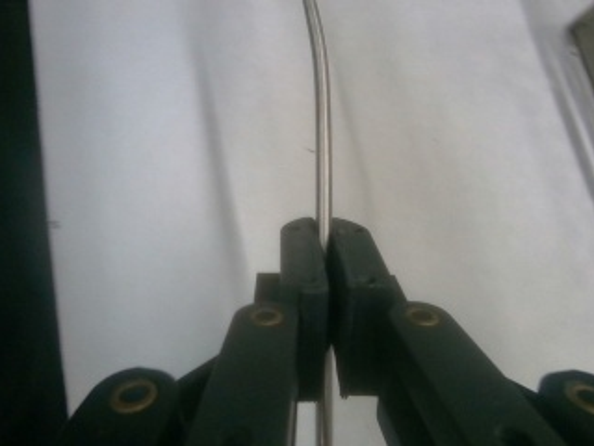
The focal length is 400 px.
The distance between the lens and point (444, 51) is 19.9 centimeters.
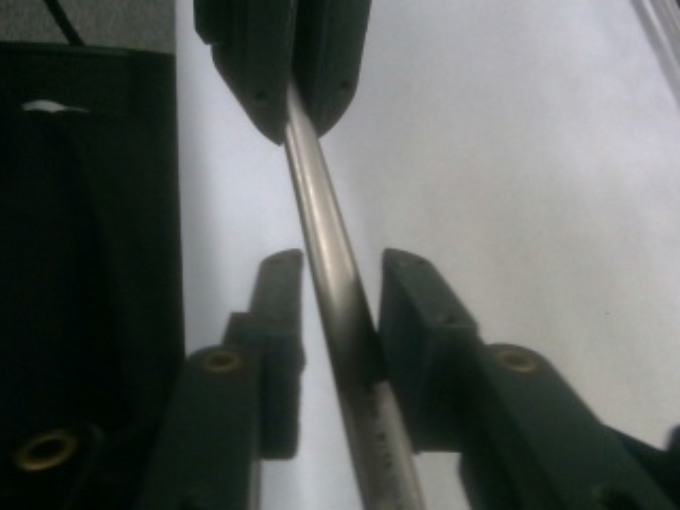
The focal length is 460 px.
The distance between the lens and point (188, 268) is 15.8 centimeters.
